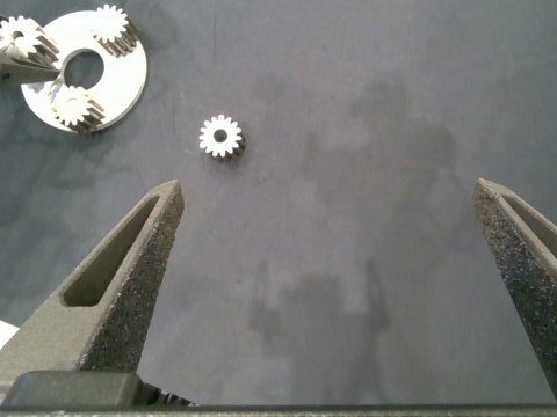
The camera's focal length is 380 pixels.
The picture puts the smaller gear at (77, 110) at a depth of 15in.
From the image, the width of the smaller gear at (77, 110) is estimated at 2in.
